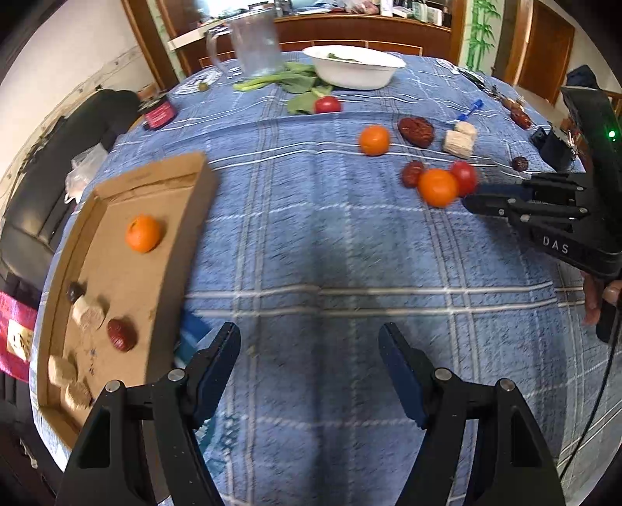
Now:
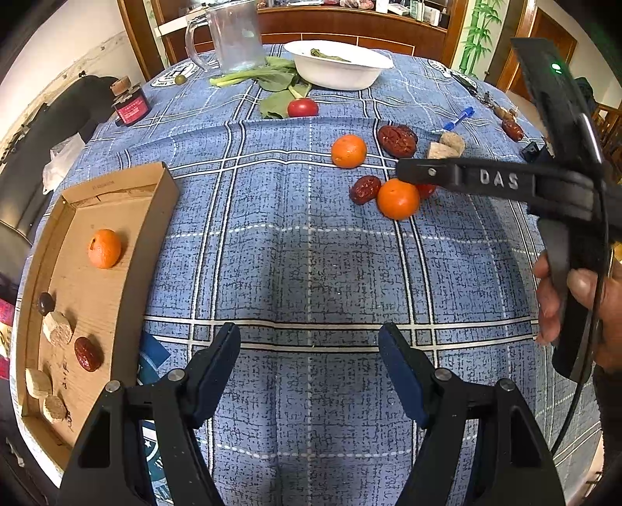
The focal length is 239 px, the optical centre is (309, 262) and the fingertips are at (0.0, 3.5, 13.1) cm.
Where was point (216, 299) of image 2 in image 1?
[262, 271]
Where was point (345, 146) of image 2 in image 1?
[372, 135]
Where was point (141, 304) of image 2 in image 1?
[181, 283]
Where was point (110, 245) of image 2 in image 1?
[151, 228]
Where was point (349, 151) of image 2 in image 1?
[376, 139]
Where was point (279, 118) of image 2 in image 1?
[307, 114]
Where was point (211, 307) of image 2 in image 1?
[257, 278]
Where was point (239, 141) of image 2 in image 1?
[272, 135]
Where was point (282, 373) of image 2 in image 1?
[326, 337]
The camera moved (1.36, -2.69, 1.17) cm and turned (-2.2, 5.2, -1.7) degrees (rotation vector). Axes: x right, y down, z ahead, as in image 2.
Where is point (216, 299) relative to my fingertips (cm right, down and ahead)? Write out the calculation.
Match in image 1: (262, 271)
Lens distortion: small
Without the rotation = (262, 271) rotated by (2.2, -5.2, 1.7) degrees = (239, 260)
Shift in y = 260 − 299 = -39 px
Pixels from centre = 260 − 262 = -2 px
Depth = (focal length × move down − pixels from centre × move ahead) ÷ shift = (239 × (-2.69) − (-2) × 1.17) ÷ (-39) = (-642.91 − (-2.34)) ÷ (-39) = -640.57 ÷ (-39) = 16.4 cm
Right of the camera ≈ -6.8 cm
Down from the camera ≈ 2.8 cm
From the fingertips = (right, down, depth) − fingertips = (-6.8, 2.8, 16.4) − (0.0, 3.5, 13.1) = (-6.8, -0.7, 3.3) cm
Between the fingers? no
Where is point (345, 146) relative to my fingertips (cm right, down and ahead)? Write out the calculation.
Match in image 1: (372, 135)
Lens distortion: too large to triangulate
Estimated depth ≈ 18.3 cm
Right of the camera ≈ 3.0 cm
Down from the camera ≈ -9.7 cm
From the fingertips = (right, down, depth) − fingertips = (3.0, -9.7, 18.3) − (0.0, 3.5, 13.1) = (3.0, -13.2, 5.2) cm
Between the fingers? no
